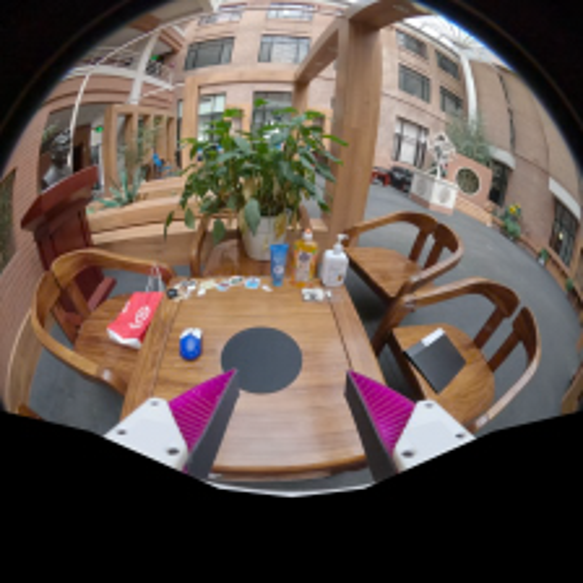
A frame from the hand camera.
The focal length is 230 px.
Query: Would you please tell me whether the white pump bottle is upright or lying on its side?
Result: It is upright.
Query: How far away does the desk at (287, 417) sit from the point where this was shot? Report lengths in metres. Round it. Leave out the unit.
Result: 0.45
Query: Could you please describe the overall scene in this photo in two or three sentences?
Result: A gripper with two magenta-and-black fingers reaches over a wooden table holding a dark round mat, a small blue object, some bottles and a row of small items. Wooden chairs surround the table, with a red bag on one and a dark flat item on another, and a leafy potted plant stands behind it. The setting looks like a courtyard or atrium enclosed by brick buildings with many windows.
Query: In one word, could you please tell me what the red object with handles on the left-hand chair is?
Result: Bag
